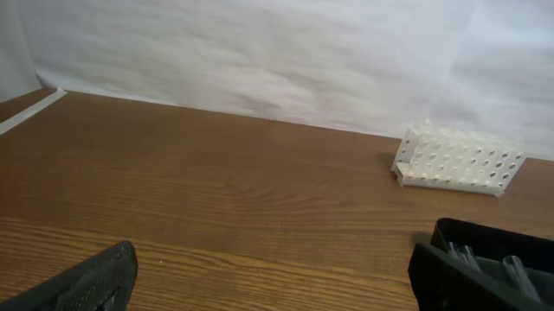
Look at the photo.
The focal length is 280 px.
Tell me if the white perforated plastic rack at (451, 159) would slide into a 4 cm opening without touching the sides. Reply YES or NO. NO
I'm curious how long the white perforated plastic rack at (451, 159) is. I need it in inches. 7.4
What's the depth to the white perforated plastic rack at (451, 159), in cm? 43.9
